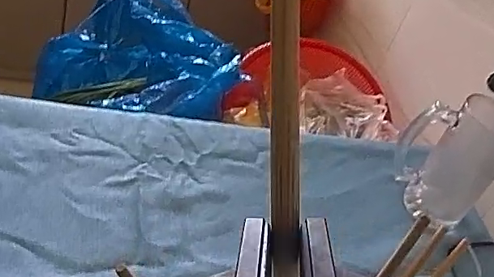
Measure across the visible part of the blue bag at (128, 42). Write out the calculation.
True size ≈ 29.0 cm
Edge pixels: (62, 33), (240, 59)
Apparent size = sqrt((240 - 62)^2 + (59 - 33)^2) = 180 px
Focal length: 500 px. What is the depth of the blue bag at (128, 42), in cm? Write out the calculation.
Distance = focal length * true size / apparent size = 500 * 29.0 / 180 = 80.6 cm
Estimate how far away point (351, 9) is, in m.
1.229
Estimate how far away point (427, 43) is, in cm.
94.5
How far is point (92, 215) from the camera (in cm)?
41.5
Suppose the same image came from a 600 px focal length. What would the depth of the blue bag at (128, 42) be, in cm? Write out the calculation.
Distance = focal length * true size / apparent size = 600 * 29.0 / 180 = 96.7 cm
